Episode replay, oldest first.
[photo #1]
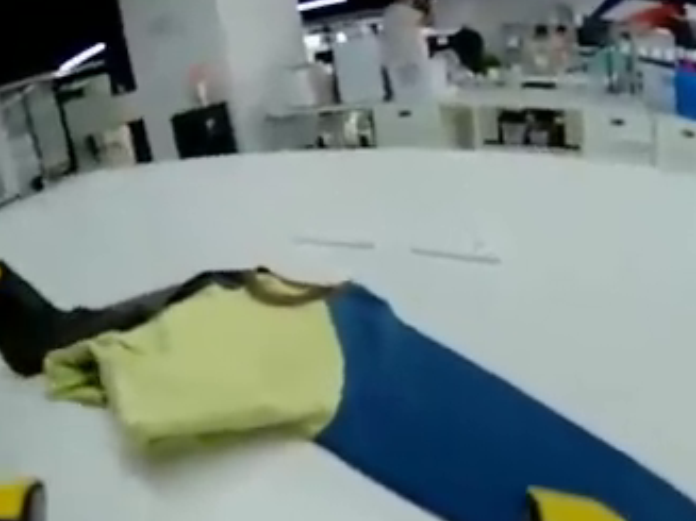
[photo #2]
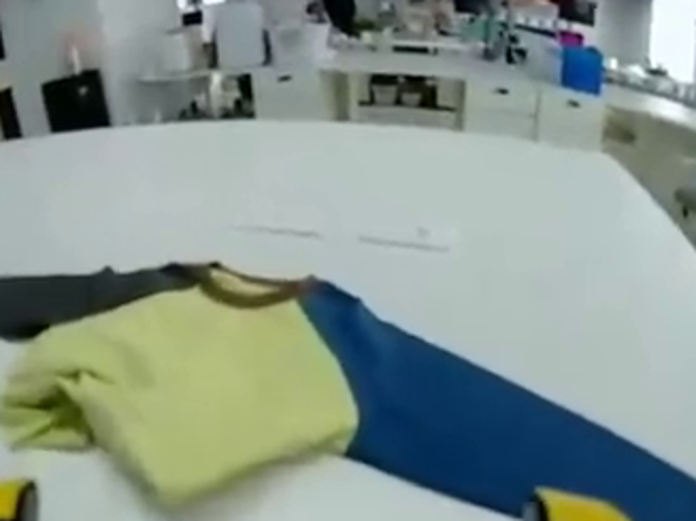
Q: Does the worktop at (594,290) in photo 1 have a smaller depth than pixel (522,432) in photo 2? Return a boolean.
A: false
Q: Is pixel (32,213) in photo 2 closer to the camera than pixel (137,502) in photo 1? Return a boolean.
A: false
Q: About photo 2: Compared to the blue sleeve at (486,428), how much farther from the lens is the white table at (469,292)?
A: 15.2 cm
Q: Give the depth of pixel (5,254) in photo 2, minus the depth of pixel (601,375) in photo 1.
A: 23.4 cm
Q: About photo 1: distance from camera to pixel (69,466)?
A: 27.6 cm
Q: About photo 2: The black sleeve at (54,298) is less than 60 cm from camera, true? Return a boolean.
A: true
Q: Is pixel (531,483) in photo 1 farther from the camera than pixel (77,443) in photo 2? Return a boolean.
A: false
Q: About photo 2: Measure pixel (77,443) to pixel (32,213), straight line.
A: 58.2 cm
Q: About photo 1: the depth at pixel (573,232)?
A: 54.8 cm
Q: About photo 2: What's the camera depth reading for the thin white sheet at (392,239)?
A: 56.1 cm
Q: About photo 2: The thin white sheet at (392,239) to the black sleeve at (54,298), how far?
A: 42.5 cm
